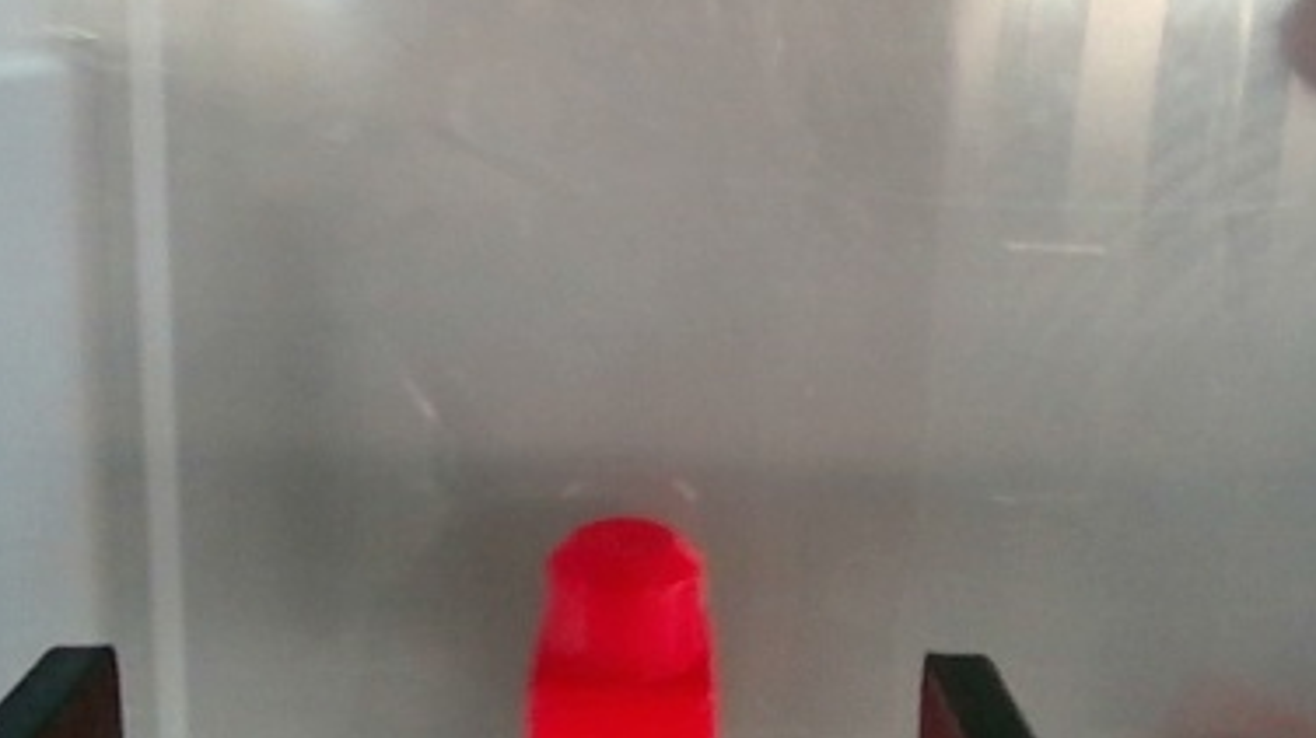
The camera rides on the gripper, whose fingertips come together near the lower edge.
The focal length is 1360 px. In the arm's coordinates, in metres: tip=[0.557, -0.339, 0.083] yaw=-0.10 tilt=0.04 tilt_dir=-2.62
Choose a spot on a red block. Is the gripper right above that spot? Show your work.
Red block: pixel (621, 711)
Where the gripper would land: (569, 498)
Offset right in the image ≈ 0.010 m
Offset up in the image ≈ -0.023 m
Image right, in the arm's axes = (cos(yaw), sin(yaw)) = (cos(-0.10), sin(-0.10)) = (0.995, -0.100)
Image up, in the arm's axes = (-sin(yaw), cos(yaw)) = (0.100, 0.995)
Move = offset right × image right + offset up × image up = 0.010 × (0.995, -0.100) + (-0.023) × (0.100, 0.995) = (0.008, -0.024) m
New position = tip + move = (0.557, -0.339) + (0.008, -0.024) = (0.565, -0.363) m
Length of the move = √(0.008² + (-0.024)²) = 0.025 m
Lined up (within 0.02 m)? 0.025 ≥ 0.02, so no
